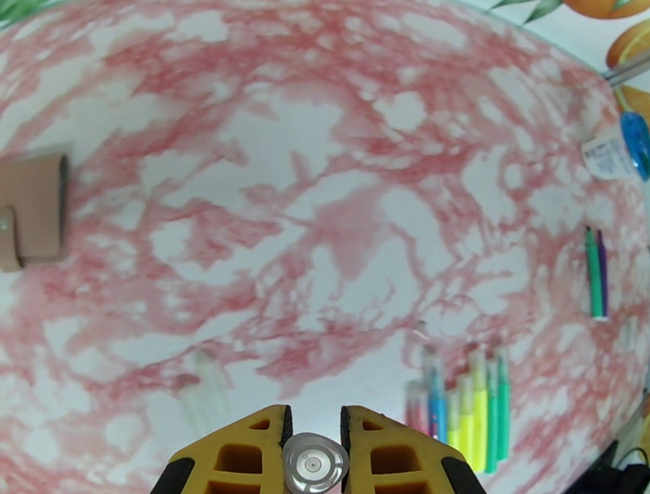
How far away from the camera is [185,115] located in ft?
0.727

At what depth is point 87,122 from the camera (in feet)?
0.656

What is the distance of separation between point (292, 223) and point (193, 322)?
0.312 feet

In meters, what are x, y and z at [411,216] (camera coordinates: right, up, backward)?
(0.073, 0.028, -0.262)

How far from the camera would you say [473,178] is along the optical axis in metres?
0.284

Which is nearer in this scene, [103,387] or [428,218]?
[103,387]

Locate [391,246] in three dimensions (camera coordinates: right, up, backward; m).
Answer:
(0.055, 0.004, -0.255)

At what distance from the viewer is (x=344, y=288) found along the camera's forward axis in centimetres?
24.3

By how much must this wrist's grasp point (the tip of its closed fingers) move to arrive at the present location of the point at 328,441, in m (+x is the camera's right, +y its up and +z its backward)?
(0.000, 0.006, 0.023)

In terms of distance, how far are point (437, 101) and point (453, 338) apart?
0.693 feet

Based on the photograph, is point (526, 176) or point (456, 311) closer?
point (456, 311)

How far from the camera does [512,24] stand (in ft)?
1.124

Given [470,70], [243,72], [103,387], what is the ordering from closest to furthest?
1. [103,387]
2. [243,72]
3. [470,70]

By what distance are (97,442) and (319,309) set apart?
0.203 m

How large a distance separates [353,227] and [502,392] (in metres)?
0.208

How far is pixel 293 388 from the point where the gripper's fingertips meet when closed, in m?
0.147

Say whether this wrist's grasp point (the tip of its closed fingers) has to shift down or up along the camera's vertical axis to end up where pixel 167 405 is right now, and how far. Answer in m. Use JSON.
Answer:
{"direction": "down", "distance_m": 0.057}

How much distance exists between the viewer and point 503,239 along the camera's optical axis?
0.288 metres

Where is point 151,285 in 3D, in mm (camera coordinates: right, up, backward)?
(-110, -22, -208)

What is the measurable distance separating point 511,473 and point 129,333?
41.0 centimetres

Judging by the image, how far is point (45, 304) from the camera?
0.184 m

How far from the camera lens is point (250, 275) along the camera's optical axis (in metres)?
0.227

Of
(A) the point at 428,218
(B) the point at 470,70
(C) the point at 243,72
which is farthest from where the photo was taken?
(B) the point at 470,70

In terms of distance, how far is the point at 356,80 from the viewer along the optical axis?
260 millimetres

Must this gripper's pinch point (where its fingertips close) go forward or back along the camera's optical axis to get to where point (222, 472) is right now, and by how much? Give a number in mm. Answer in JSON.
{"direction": "back", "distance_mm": 34}

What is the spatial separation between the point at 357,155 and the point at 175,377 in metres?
0.208
